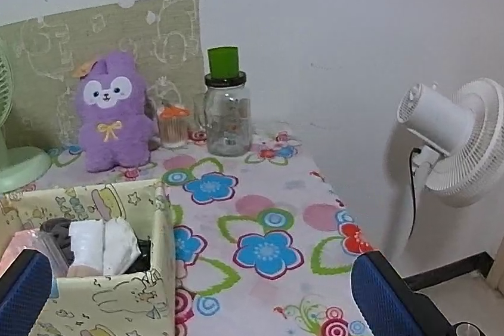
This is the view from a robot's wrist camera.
Would a leftward swipe starting at the white fan, as seen by the camera, head toward the purple plush toy? yes
Would pushing the purple plush toy to the left, as seen from the camera, move it toward the white fan? no
